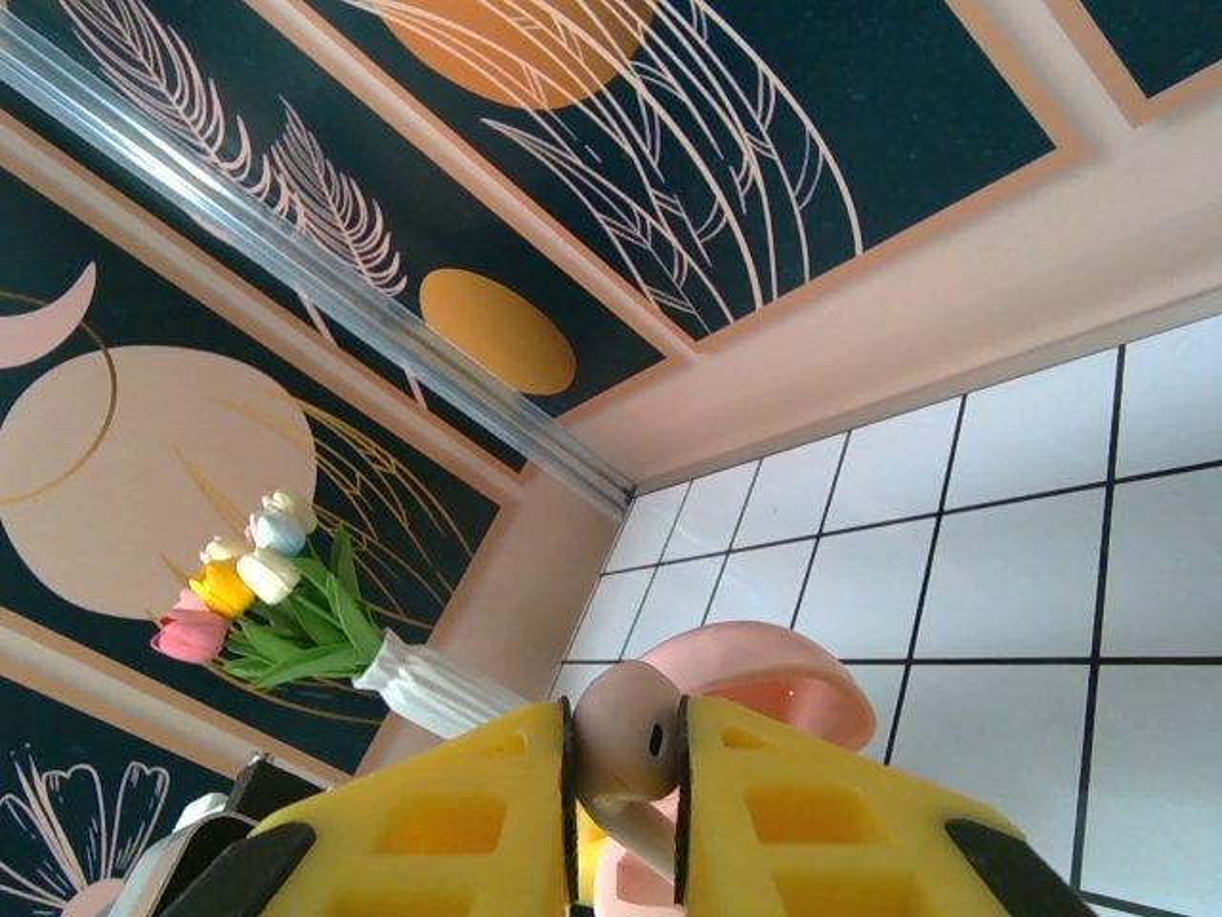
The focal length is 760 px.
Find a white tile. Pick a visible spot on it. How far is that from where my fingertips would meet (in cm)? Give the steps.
Where the fingertips would meet: at (627, 744), depth ≈ 9.3 cm
White tile: at (1037, 430), depth ≈ 44.7 cm
Ahead = object depth - fingertip depth = 44.7 - 9.3 = 35.4 cm
Right of the fingertips ≈ 25.3 cm
Down from the fingertips ≈ -5.6 cm
Total distance = √(ahead² + right² + down²) = √(35.4² + 25.3² + (-5.6)²) = 43.9 cm
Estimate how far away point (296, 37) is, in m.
0.55
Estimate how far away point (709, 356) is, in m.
0.66
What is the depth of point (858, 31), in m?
0.39
